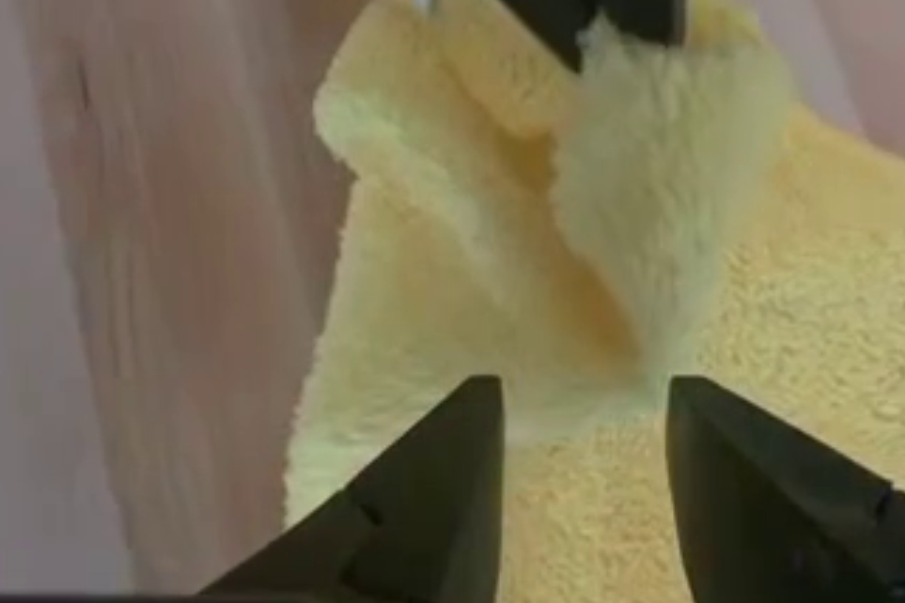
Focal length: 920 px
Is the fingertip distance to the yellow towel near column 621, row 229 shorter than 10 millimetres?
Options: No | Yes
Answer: No
